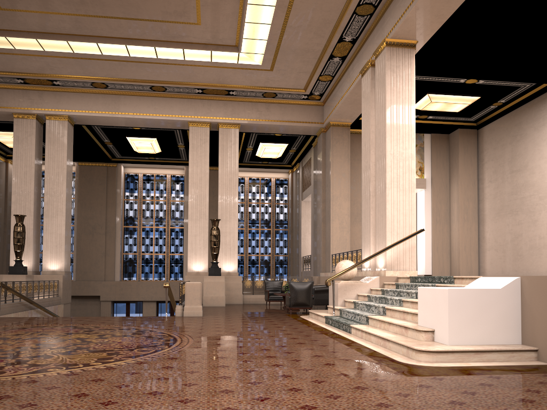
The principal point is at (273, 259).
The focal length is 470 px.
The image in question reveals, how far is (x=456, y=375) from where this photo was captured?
452cm

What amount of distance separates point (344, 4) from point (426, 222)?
896 cm

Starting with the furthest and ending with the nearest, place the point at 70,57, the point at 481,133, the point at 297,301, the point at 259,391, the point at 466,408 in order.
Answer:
the point at 481,133, the point at 70,57, the point at 297,301, the point at 259,391, the point at 466,408

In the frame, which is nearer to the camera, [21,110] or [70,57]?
[70,57]

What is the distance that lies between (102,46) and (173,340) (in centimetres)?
991

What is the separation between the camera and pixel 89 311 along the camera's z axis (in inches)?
886

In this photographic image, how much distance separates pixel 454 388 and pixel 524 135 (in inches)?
523

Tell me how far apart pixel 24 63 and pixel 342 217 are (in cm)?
1104

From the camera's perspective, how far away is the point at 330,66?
14041mm

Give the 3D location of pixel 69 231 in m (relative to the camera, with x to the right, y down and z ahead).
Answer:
(-7.05, -0.95, 16.24)

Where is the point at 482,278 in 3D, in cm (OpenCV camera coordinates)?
(282, 26, 635)

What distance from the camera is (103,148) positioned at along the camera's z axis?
67.3 feet

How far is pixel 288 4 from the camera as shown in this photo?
11.0 metres

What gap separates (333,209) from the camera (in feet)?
53.5

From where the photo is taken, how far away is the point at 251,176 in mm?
24091

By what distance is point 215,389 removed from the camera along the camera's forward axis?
389 centimetres

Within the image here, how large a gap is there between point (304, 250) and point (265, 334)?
14278mm

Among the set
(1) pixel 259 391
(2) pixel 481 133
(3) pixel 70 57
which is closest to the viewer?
(1) pixel 259 391

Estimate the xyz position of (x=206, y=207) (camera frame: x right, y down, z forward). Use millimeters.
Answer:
(-2342, -1785, 16441)

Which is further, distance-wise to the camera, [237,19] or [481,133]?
[481,133]

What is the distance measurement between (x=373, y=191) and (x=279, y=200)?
42.3ft

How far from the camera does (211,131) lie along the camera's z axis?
17.6 m
